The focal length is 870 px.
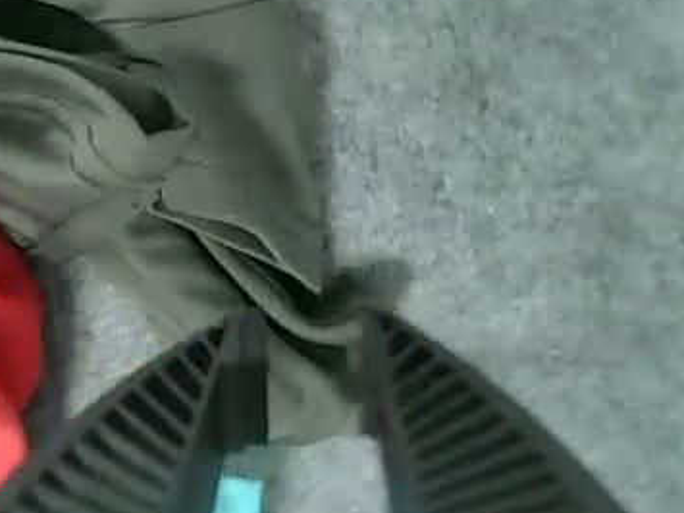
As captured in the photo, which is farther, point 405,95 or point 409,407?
point 405,95

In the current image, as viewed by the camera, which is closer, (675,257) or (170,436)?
(170,436)

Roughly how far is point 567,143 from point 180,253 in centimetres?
11.4

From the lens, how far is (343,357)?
23.1 cm

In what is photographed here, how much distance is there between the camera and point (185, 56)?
7.73 inches

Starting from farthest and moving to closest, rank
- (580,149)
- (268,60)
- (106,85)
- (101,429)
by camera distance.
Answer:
(580,149) → (268,60) → (106,85) → (101,429)

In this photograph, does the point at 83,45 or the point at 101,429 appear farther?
the point at 83,45

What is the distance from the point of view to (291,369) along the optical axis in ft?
0.714

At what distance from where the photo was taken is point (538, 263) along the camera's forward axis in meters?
0.250

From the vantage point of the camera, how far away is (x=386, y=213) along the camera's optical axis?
249mm

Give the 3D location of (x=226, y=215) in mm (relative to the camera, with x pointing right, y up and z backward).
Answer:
(-26, 9, -193)

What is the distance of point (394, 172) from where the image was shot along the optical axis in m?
0.249

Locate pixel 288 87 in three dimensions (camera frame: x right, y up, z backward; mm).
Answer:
(-14, 43, -217)

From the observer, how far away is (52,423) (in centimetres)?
25.7

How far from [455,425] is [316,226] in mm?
132

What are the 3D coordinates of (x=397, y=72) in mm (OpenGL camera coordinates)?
(16, 53, -248)

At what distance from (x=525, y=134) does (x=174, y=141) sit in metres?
0.113

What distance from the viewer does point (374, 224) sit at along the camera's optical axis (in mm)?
249

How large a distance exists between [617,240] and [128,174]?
143 mm

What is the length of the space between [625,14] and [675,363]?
9.9 cm

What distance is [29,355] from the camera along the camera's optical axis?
0.782 feet

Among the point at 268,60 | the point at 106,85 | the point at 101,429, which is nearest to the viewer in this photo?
the point at 101,429
